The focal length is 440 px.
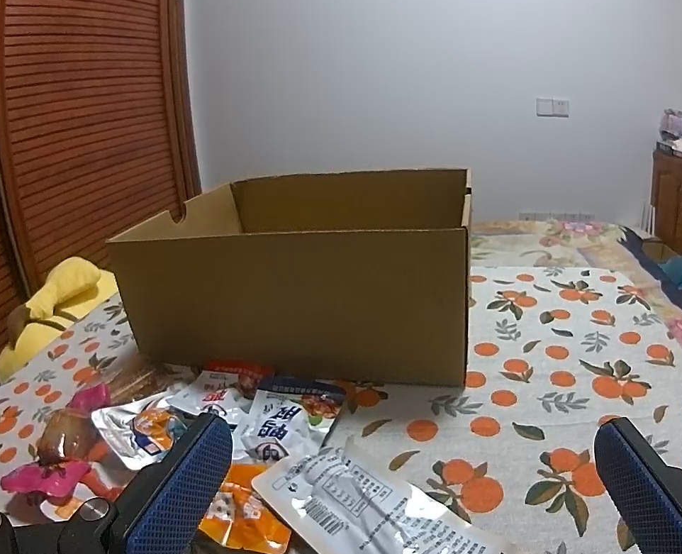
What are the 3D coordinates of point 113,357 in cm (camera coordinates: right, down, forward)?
(-24.5, 8.1, 41.5)

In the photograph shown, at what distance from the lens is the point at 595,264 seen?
1120 mm

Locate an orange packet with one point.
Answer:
[244,521]

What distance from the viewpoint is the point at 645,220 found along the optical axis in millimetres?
1961

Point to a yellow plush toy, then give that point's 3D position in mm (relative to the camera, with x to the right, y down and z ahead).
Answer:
(49, 304), at (-548, 44, 682)

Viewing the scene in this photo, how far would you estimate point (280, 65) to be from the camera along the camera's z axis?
2128 mm

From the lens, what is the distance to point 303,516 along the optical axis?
204 mm

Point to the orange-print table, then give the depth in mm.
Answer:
[567,375], 299 mm

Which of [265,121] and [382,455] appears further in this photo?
[265,121]

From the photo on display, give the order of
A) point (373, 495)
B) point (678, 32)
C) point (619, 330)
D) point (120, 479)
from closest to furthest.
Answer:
point (373, 495) < point (120, 479) < point (619, 330) < point (678, 32)

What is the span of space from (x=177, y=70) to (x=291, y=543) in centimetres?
151.2

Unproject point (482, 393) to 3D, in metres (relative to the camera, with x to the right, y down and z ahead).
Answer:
(0.102, 0.086, 0.300)

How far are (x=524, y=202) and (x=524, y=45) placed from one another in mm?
839

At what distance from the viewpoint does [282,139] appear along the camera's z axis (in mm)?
2288

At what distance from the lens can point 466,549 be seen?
177 mm

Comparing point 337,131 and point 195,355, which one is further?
point 337,131

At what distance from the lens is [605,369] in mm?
297

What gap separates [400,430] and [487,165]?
207.0 centimetres

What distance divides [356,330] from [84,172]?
1010 mm

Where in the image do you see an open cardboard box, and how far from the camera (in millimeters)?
(298, 304), 315 millimeters

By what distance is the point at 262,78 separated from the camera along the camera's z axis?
217.6cm
